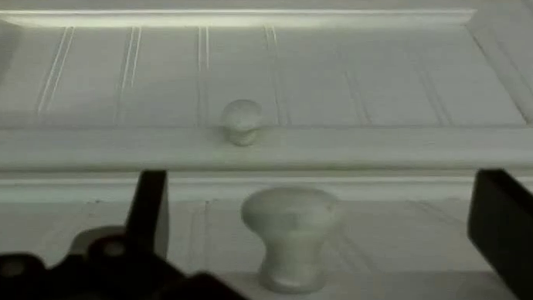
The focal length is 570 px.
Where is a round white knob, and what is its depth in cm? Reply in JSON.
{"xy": [241, 114], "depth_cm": 35.6}
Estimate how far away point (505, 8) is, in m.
0.517
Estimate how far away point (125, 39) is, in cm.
47.9
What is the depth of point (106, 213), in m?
0.312
